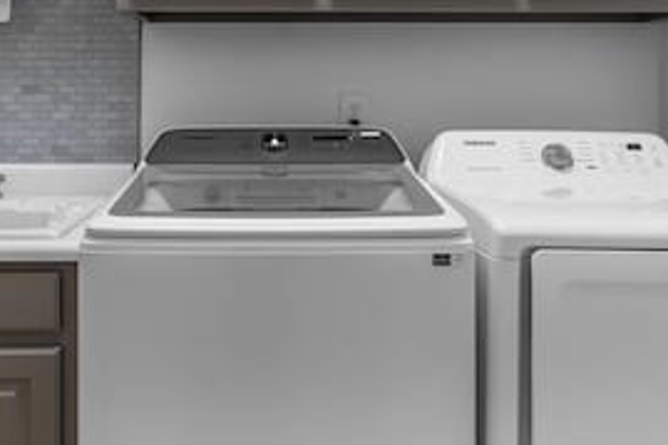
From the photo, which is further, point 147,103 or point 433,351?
point 147,103

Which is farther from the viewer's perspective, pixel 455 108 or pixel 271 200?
pixel 455 108

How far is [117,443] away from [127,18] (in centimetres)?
119

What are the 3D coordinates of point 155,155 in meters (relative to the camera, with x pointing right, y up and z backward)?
(-0.43, 0.16, -1.88)

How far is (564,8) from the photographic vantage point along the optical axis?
5.98ft

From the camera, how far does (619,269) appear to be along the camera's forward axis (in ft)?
4.41

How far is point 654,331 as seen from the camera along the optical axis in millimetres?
1359

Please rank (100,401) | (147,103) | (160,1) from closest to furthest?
(100,401) < (160,1) < (147,103)

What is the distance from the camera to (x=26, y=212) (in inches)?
77.0

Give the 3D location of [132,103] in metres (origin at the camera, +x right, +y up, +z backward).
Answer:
(-0.55, 0.33, -2.11)

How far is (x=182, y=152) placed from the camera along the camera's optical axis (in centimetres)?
189

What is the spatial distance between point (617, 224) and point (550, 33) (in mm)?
931

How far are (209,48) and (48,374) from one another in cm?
93

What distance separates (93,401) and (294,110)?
1017 millimetres

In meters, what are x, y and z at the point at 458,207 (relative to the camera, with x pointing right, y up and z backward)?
(0.25, 0.04, -1.64)

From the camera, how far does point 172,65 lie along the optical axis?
206 centimetres

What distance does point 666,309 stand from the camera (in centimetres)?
136

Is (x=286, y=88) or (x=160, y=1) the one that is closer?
(x=160, y=1)

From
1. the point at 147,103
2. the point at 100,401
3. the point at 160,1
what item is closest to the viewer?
the point at 100,401

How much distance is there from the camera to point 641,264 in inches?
53.0

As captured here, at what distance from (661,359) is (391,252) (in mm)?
460

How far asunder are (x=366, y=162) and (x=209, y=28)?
0.58 metres

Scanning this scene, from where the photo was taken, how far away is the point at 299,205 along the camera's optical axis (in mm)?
1505
